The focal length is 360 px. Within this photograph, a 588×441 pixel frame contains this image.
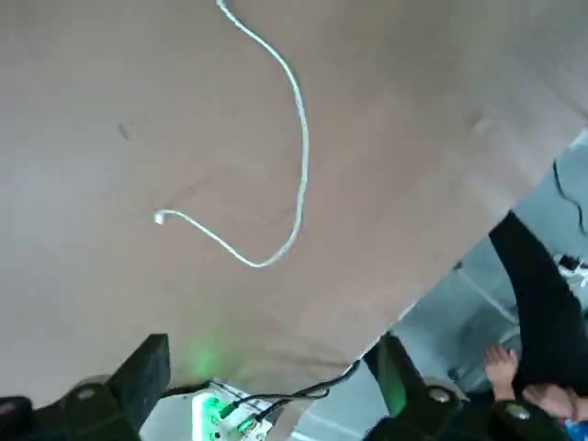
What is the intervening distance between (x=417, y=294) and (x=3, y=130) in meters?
0.62

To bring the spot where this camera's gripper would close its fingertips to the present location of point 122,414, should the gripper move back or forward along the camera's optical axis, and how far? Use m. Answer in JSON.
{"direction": "back", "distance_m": 0.074}

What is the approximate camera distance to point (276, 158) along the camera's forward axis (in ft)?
1.53

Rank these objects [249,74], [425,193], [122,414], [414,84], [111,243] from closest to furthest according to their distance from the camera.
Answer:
[122,414], [249,74], [414,84], [111,243], [425,193]

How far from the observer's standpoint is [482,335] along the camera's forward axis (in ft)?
5.71

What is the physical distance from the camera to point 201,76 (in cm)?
41.3

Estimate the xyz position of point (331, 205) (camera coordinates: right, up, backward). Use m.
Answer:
(0.050, 0.029, -0.507)

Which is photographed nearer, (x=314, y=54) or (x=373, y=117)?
(x=314, y=54)

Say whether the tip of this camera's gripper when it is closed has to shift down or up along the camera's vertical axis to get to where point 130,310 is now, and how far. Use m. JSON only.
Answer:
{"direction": "down", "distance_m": 0.078}

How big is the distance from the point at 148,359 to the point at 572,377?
1385 mm

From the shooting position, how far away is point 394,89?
1.476ft

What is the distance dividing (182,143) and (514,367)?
126.3 centimetres

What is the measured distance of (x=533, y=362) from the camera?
115.7 cm

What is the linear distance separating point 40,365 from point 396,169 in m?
0.62

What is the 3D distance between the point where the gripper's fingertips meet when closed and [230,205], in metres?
0.35

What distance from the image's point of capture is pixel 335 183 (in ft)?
1.62

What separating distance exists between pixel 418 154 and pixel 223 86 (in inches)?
10.75

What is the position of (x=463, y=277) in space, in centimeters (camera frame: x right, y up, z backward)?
(73.7, -22.6, -155.8)

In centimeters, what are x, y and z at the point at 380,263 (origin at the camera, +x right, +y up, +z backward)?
(13.4, -5.9, -56.2)

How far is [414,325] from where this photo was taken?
1.65 meters

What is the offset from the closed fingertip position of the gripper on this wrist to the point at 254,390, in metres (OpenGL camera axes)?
(-0.067, -0.249, -0.486)

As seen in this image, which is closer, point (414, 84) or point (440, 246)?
point (414, 84)

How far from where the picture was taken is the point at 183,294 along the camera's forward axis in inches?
21.03

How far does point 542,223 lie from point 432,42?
1.43 meters

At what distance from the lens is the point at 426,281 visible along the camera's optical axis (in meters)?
0.59

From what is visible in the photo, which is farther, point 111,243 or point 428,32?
point 111,243

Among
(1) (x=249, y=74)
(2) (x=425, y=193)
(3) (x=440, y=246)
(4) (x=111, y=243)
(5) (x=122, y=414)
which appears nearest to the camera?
(5) (x=122, y=414)
